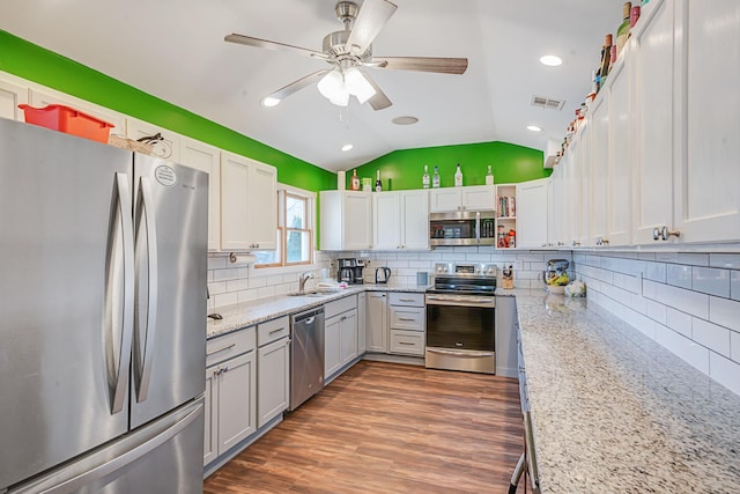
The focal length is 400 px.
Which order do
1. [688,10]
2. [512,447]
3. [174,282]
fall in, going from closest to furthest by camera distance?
[688,10] → [174,282] → [512,447]

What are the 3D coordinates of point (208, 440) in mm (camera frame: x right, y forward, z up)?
(-950, 2330, -1137)

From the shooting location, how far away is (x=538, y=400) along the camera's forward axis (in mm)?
1356

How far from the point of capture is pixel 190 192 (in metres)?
1.81

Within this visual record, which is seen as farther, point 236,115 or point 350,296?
point 350,296

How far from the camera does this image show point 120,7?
6.47 feet

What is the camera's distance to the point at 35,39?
199 cm

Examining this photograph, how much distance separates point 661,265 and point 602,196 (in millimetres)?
570

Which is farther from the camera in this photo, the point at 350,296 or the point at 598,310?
the point at 350,296

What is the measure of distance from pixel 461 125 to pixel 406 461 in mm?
3312

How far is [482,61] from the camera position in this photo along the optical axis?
2820 millimetres

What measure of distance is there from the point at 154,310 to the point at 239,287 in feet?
6.54

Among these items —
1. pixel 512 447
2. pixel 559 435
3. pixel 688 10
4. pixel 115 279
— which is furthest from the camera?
pixel 512 447

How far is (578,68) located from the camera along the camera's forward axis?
8.03 feet

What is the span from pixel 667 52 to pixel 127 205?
1.77 m

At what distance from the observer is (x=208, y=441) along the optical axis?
233cm

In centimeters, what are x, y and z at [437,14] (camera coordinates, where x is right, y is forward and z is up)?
(40, 232, 136)

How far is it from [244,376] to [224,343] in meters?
0.35

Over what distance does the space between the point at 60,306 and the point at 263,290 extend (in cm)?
263

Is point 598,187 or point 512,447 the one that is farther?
point 512,447

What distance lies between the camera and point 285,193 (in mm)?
4414

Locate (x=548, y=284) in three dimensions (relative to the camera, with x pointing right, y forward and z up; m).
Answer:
(1.93, 4.28, -0.40)

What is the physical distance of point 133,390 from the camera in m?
1.53
